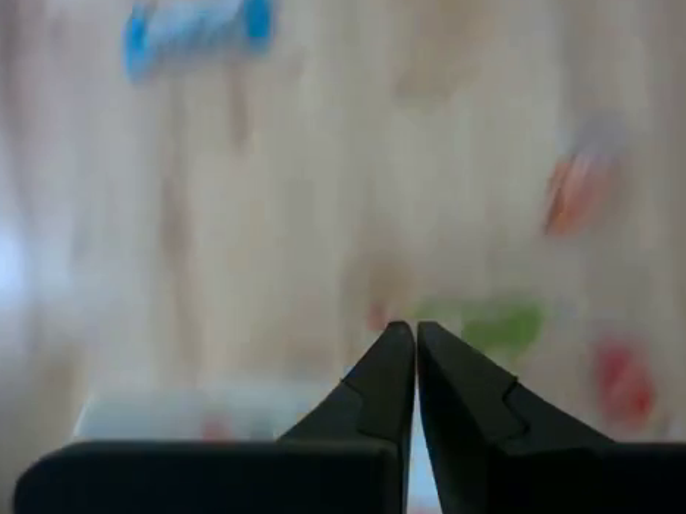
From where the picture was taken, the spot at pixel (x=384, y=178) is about 269mm away.
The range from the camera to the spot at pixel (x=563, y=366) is 246mm.
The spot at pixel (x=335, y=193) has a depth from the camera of 276mm.
